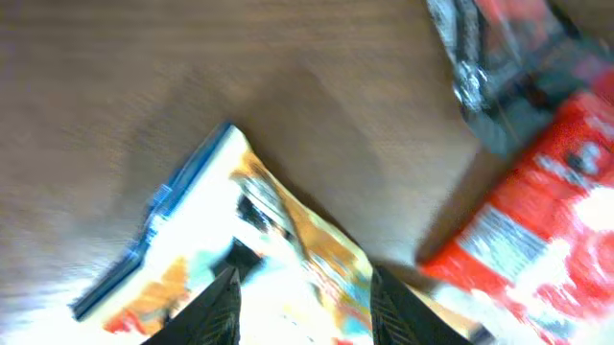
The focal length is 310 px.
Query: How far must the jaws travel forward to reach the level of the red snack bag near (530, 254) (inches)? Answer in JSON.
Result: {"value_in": 2.8}
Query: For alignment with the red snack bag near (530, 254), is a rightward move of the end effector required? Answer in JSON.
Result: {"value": true}
